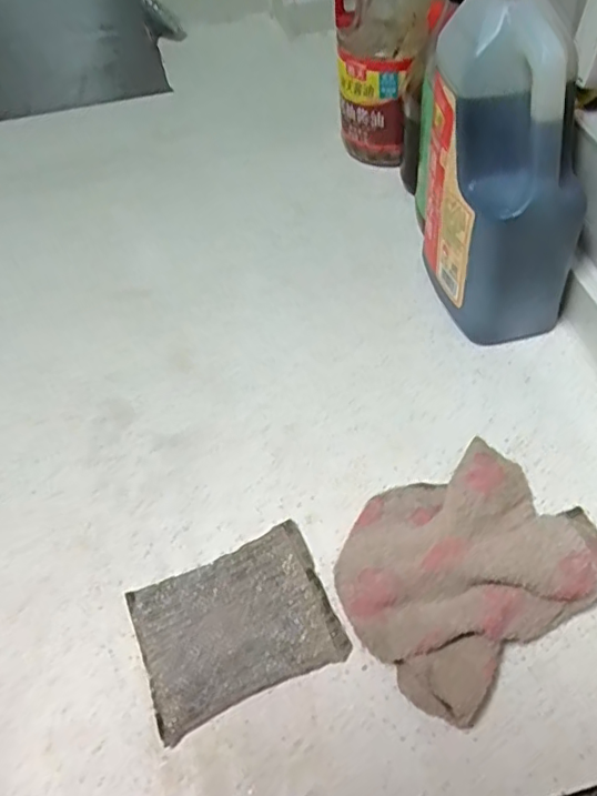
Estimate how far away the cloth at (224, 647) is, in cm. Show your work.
Opposite edges: (146, 672), (324, 591)
Actual size ≈ 12.0 cm
Apparent size = √((324 - 146)² + (672 - 591)²) = 196 px
Focal length ≈ 640 px
Depth = focal length · actual size / apparent size = 640 · 12.0 / 196 = 39.2 cm
